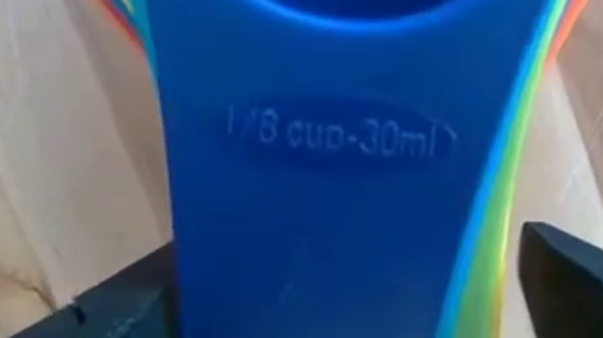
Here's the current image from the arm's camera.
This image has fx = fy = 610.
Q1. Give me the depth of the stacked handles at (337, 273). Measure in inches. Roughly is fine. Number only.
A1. 3

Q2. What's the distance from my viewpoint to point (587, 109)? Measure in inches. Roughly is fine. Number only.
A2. 6

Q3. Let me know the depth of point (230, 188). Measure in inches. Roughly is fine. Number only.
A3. 3

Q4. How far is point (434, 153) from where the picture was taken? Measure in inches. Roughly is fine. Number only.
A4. 3

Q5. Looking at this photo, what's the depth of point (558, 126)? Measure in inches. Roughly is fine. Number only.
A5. 6

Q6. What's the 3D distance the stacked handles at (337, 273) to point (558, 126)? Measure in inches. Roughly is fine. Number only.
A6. 3

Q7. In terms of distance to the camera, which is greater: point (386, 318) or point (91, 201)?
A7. point (91, 201)

